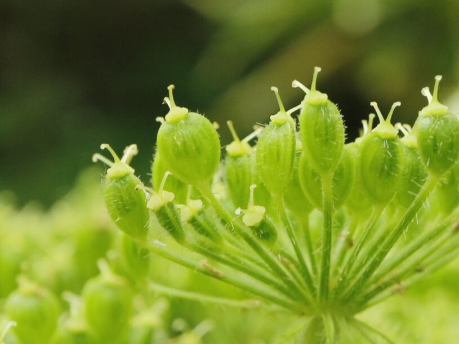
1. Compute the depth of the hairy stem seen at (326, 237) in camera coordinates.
About 9.3 cm
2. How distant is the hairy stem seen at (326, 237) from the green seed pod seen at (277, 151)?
About 0.8 cm
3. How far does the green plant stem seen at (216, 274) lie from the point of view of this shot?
About 9.6 cm
